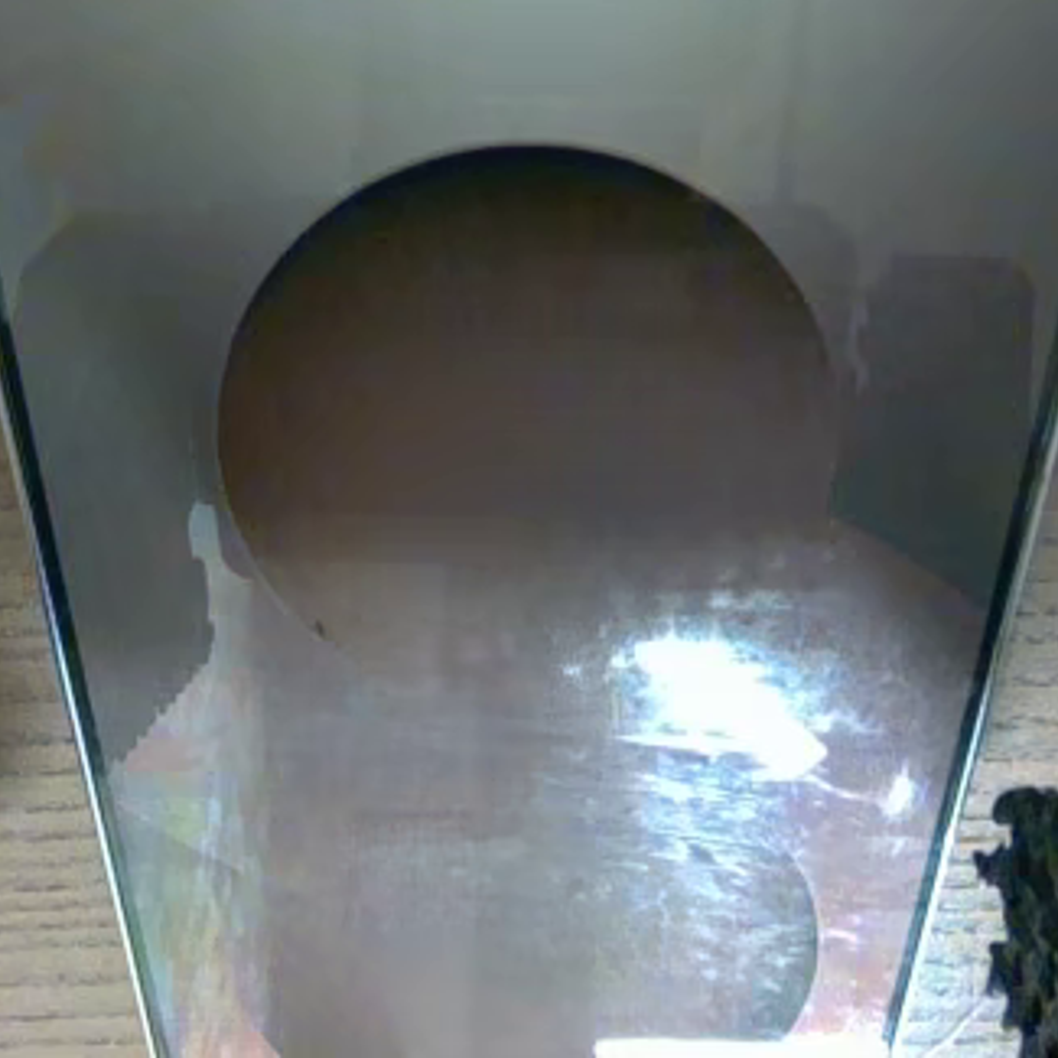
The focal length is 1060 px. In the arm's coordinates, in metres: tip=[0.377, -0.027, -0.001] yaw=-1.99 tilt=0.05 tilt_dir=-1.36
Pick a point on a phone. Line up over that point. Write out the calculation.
Phone: at (538, 213)
Where the gripper would land: (488, 808)
Offset right in the picture ≈ 0.004 m
Offset up in the picture ≈ 0.055 m
Picture right, in the arm's axes = (cos(yaw), sin(yaw)) = (cos(-1.99), sin(-1.99)) = (-0.407, -0.913)
Picture up, in the arm's axes = (-sin(yaw), cos(yaw)) = (0.913, -0.407)
Move = offset right * picture right + offset up * picture up = 0.004 * (-0.407, -0.913) + 0.055 * (0.913, -0.407) = (0.049, -0.026) m
Target = tip + move = (0.377, -0.027) + (0.049, -0.026) = (0.426, -0.053) m
Distance to move = sqrt(0.049^2 + (-0.026)^2) = 0.055 m
Lined up before moving (within 0.02 m)? 0.055 >= 0.02, so no
